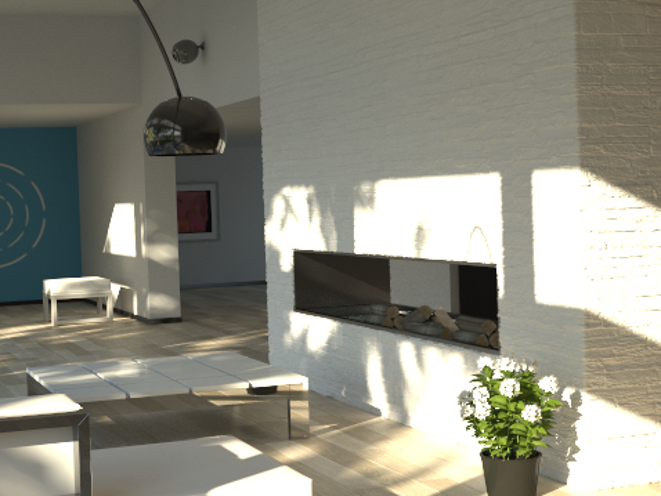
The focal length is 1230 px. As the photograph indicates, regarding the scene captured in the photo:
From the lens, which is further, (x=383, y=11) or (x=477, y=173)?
(x=383, y=11)

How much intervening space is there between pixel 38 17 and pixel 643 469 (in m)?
8.34

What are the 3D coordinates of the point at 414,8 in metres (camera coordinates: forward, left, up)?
(6.15, -0.42, 1.20)

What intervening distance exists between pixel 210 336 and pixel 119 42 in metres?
3.16

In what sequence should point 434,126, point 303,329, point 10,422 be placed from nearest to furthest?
point 10,422, point 434,126, point 303,329

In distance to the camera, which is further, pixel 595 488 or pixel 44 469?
pixel 595 488

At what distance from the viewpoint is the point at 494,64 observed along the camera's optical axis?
5.44 m

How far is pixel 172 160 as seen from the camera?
12172mm

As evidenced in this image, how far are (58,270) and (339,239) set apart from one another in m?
8.75

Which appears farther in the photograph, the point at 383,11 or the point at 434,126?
the point at 383,11

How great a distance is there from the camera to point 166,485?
3609mm

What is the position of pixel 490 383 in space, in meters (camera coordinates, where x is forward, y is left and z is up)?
(4.90, -0.63, -0.54)

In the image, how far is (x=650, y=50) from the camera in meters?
5.01

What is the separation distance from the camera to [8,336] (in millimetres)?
11396

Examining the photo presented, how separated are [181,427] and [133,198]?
6304mm

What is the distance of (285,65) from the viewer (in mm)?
7838

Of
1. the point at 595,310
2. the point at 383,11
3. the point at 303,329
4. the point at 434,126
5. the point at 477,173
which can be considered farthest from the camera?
the point at 303,329

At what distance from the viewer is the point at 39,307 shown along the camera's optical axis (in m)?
14.6

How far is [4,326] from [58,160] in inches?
133

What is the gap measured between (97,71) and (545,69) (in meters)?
7.55

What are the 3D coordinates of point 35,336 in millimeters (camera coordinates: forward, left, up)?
(11328, 2757, -827)

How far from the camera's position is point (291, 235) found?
311 inches

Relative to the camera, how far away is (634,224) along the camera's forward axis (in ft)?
16.4
